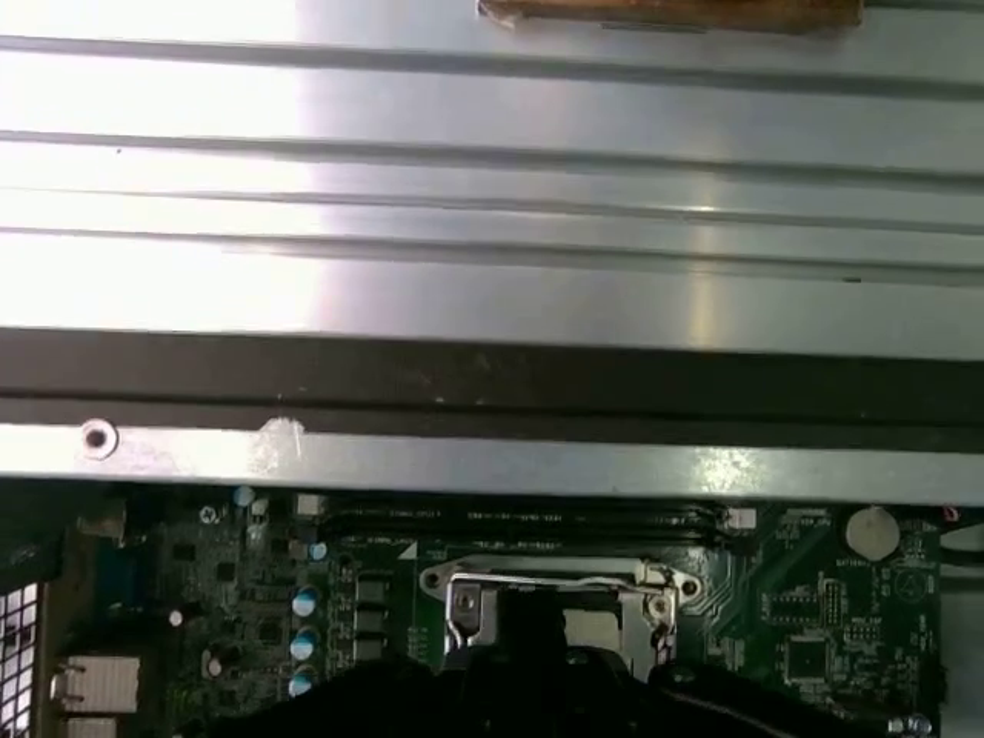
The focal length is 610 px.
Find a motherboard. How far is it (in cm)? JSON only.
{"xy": [254, 592], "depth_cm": 21.9}
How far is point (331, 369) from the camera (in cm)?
7.4
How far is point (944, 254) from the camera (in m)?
0.259
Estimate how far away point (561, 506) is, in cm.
22.2
